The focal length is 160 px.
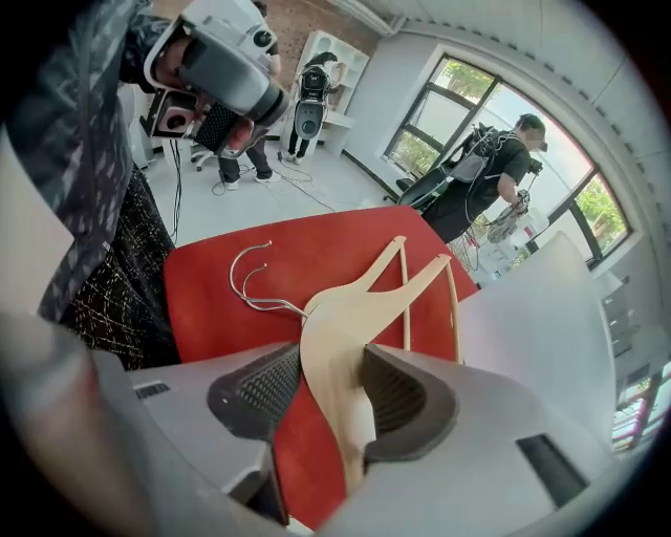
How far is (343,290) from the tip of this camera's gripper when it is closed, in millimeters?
103

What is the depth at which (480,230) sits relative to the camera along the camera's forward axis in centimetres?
190.8

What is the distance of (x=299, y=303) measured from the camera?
193mm

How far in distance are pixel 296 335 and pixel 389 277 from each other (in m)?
0.178

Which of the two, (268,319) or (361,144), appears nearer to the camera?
(268,319)

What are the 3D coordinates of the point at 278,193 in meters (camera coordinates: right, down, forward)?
(-0.611, -0.786, 1.573)

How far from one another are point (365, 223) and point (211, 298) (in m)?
0.300

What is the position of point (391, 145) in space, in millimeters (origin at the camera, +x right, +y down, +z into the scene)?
(1048, -2249, 2442)

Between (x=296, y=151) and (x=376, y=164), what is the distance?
143.6 centimetres

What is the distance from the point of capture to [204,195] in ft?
4.019

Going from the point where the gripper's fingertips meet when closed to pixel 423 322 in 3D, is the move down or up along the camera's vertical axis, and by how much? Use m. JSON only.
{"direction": "down", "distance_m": 0.042}

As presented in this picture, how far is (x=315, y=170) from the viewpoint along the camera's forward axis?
2.133 metres

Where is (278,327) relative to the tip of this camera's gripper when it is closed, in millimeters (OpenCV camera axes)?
(-58, 17, 62)

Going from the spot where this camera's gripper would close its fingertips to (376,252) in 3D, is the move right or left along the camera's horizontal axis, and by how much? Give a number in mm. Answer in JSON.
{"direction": "right", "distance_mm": 86}

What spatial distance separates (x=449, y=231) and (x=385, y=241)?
3.418 ft

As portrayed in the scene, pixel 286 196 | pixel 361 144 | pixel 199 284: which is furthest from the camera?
pixel 361 144

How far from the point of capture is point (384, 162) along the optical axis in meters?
2.442

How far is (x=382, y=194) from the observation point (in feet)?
8.068

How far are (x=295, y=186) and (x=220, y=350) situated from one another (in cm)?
195.5

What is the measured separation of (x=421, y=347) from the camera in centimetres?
21.5

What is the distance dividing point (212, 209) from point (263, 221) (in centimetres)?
51.0

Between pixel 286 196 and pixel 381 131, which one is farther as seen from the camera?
pixel 381 131

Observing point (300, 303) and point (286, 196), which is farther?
point (286, 196)

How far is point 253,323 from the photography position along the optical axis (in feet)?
0.530

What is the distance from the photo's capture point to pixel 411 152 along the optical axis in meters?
2.306

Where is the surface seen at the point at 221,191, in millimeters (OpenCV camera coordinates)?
(-1144, -757, 1319)

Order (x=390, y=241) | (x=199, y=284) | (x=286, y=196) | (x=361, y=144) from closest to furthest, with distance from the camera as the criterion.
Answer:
(x=199, y=284) < (x=390, y=241) < (x=286, y=196) < (x=361, y=144)
